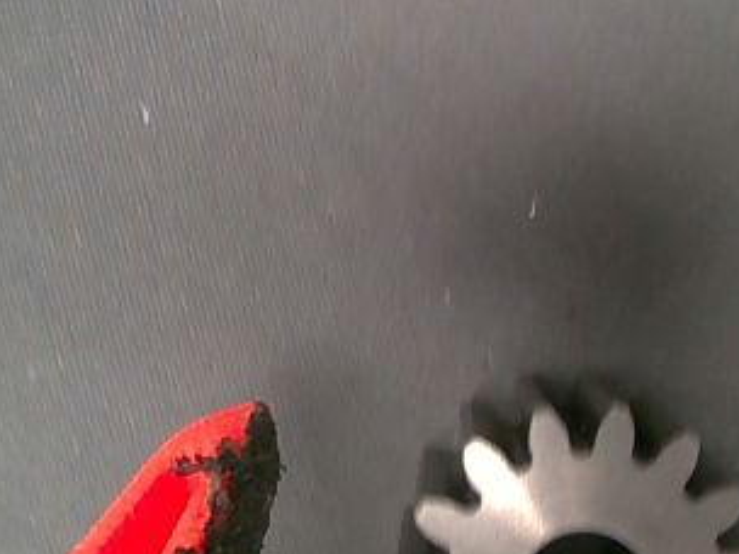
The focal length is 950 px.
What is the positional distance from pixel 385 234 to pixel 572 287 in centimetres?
2.6

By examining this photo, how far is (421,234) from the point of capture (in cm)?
12.7

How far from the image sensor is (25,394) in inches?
5.22

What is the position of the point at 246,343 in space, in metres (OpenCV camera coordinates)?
(-0.016, 0.009, 0.130)

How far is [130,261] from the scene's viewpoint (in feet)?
0.43

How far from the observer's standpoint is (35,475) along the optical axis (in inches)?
5.24

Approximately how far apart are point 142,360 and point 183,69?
0.128ft

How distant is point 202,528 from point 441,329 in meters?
0.05

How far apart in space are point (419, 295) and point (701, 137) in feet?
0.14

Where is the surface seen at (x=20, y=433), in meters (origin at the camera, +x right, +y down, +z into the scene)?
(-0.045, 0.020, 0.133)

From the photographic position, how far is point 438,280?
0.13 metres

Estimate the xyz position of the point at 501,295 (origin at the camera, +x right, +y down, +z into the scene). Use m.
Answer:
(0.018, 0.002, 0.127)

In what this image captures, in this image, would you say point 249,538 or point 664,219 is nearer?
point 249,538

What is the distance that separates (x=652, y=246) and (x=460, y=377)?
1.24 inches

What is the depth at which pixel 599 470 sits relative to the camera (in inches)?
4.06

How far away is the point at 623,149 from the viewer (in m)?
0.12

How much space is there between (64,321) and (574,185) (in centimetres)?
7.0

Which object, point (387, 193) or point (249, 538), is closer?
point (249, 538)

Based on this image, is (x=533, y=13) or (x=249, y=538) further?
(x=533, y=13)

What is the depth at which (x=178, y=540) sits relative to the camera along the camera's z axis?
8.0 cm

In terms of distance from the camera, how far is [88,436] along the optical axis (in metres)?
0.13
